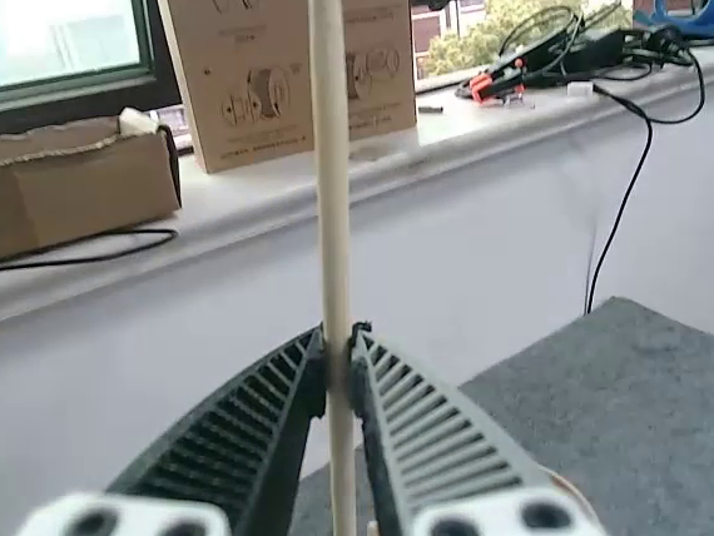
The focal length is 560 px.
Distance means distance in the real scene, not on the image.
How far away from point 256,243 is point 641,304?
1.583ft

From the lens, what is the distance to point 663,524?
408 mm

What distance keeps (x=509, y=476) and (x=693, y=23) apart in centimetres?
77.3

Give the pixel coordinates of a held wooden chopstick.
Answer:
(328,143)

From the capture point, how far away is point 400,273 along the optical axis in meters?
0.485

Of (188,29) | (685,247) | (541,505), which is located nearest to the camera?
(541,505)

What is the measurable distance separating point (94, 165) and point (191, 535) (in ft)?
0.871

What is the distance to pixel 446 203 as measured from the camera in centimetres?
48.7

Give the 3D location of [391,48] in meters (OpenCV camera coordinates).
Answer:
(0.027, -0.171, 0.438)

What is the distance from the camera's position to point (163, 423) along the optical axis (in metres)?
0.406

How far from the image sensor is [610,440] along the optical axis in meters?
0.485

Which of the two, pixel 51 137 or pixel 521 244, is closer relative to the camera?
pixel 51 137

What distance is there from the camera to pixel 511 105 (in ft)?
1.656

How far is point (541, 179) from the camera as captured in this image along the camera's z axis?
544 millimetres

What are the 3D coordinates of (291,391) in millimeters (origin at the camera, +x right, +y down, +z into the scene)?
(-13, 24, 110)

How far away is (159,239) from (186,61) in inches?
5.34

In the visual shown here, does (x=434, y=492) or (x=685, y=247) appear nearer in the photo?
(x=434, y=492)

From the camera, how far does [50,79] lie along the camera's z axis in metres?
0.607
